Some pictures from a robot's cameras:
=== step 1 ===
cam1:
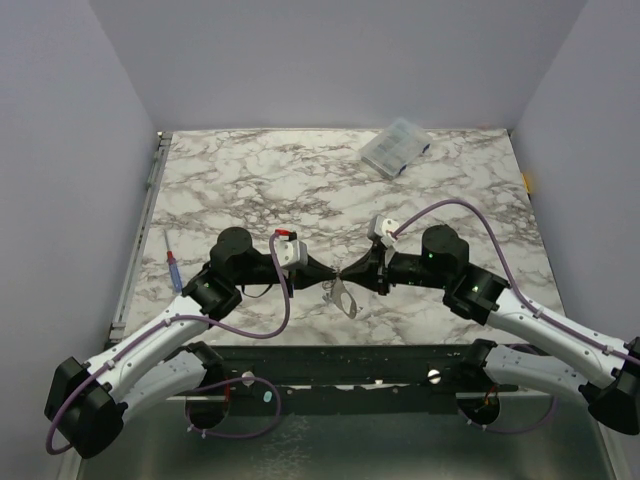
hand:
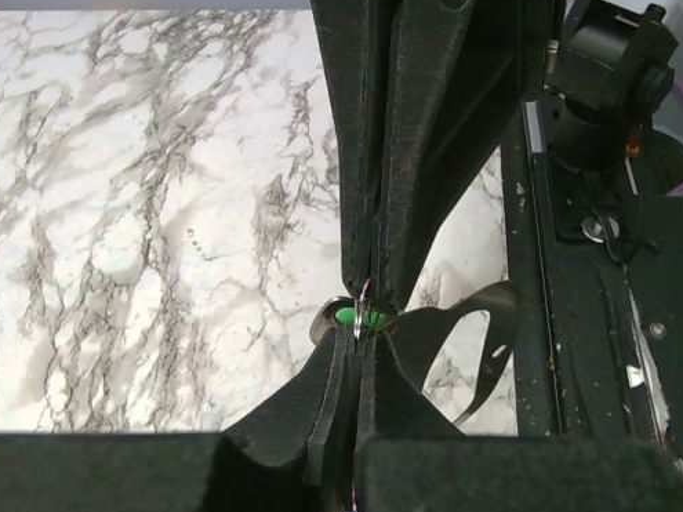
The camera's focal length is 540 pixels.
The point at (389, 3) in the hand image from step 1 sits 13 cm from the camera.
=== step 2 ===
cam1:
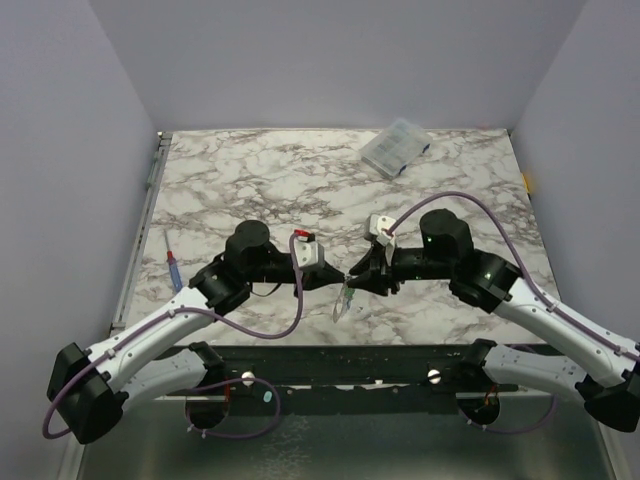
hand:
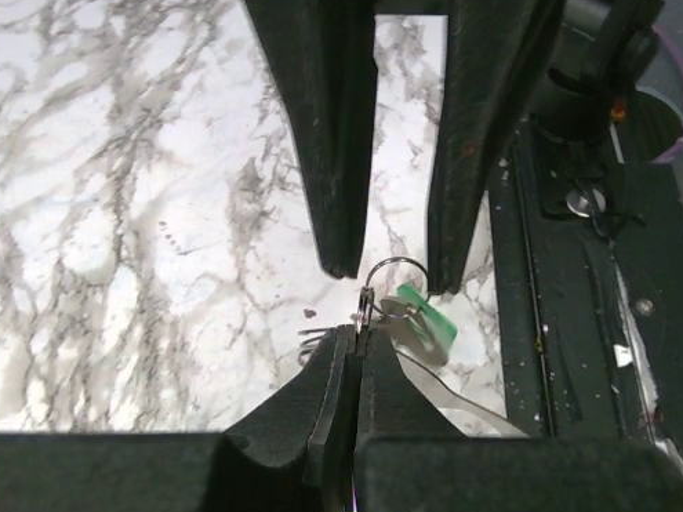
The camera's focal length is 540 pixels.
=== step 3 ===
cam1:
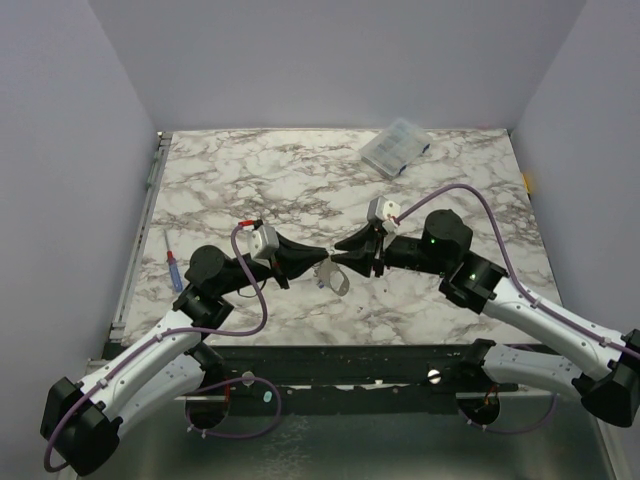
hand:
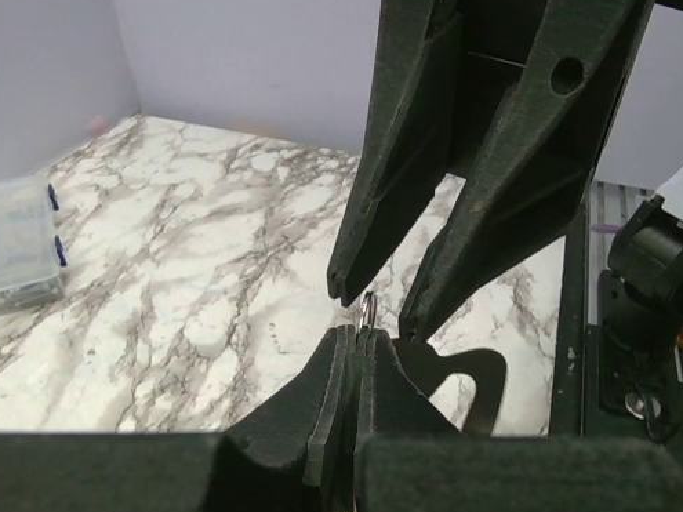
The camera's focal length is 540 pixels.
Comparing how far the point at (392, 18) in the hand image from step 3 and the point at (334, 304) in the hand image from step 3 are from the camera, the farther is the point at (334, 304) in the hand image from step 3.
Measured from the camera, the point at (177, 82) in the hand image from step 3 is 90 cm away.
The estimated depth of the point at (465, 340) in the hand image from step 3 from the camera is 52 cm.
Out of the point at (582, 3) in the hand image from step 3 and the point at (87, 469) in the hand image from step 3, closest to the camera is the point at (87, 469) in the hand image from step 3.
